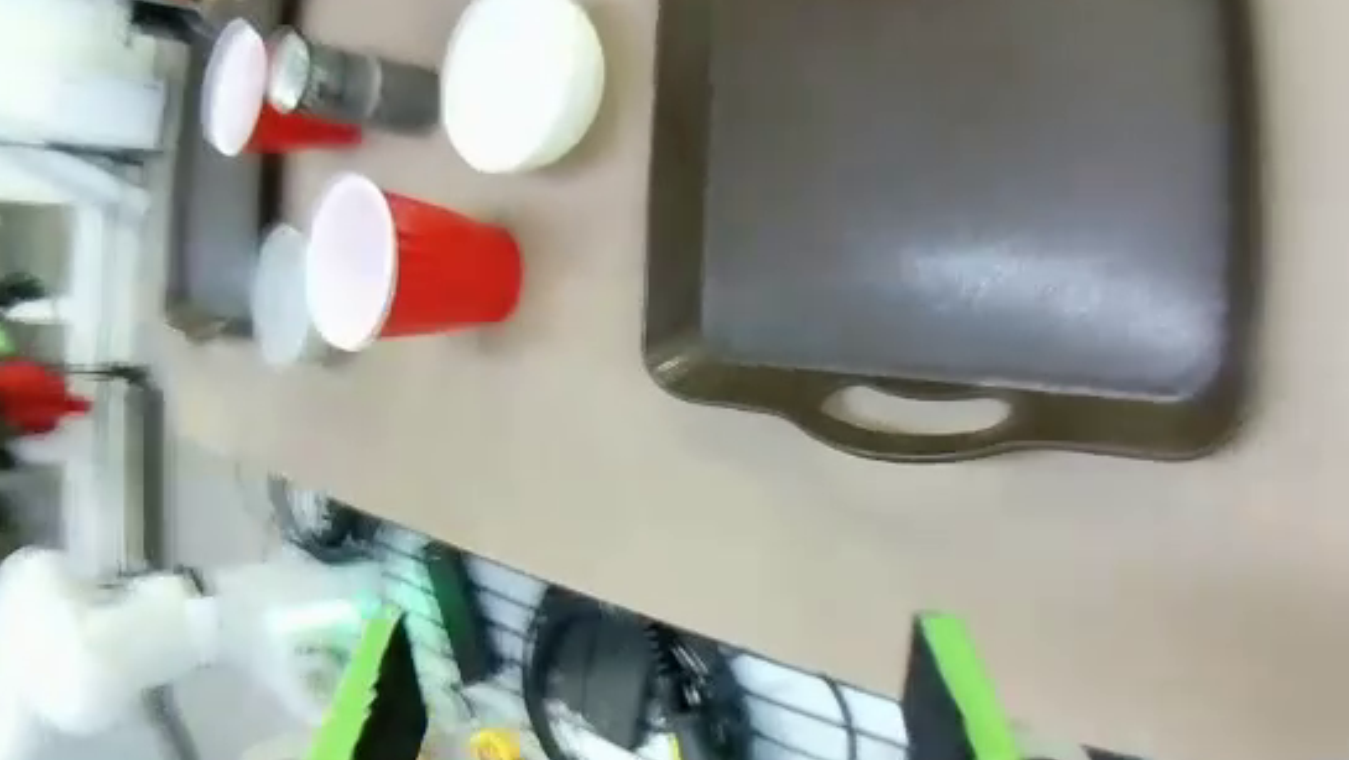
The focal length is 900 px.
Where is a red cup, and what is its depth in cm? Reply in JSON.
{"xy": [399, 263], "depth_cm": 46.9}
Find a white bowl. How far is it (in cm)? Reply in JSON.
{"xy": [525, 58], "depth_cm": 48.2}
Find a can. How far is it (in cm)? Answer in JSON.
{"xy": [323, 82], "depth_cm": 53.3}
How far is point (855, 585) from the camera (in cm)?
39.6
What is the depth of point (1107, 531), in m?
0.319
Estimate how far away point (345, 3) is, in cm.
70.6
